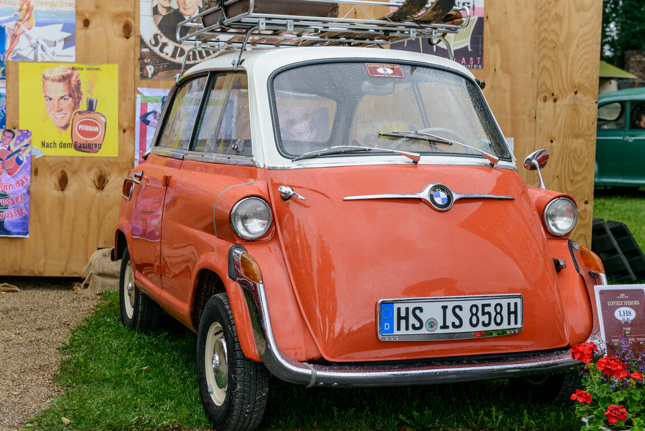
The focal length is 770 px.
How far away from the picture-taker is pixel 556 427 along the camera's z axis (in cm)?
379

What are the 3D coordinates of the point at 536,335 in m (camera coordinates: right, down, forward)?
(0.97, 0.54, 3.51)

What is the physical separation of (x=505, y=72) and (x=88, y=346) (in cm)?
436

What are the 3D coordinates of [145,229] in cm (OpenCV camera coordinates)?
(-113, 9, 496)

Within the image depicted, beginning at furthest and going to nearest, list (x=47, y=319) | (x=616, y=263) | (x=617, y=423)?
(x=616, y=263) → (x=47, y=319) → (x=617, y=423)

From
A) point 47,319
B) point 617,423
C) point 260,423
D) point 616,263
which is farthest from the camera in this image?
point 616,263

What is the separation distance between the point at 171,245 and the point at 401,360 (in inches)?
65.5

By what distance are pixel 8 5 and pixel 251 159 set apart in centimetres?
428

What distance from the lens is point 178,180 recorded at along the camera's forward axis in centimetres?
445

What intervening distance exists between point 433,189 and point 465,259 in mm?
352

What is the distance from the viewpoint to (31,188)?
711 centimetres

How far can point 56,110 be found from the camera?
7039mm

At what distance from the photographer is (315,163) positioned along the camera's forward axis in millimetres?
3668

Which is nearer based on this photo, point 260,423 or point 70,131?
point 260,423

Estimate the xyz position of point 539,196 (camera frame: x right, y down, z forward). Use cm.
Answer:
(112, -10, 399)

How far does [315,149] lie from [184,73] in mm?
1801

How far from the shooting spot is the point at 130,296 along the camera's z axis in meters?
5.81

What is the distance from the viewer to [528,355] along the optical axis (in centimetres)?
352

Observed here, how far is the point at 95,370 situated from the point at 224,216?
5.51 feet

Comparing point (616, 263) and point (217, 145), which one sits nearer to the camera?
point (217, 145)

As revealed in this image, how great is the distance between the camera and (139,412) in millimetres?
3963

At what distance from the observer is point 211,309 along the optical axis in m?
3.72

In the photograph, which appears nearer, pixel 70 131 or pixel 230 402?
pixel 230 402
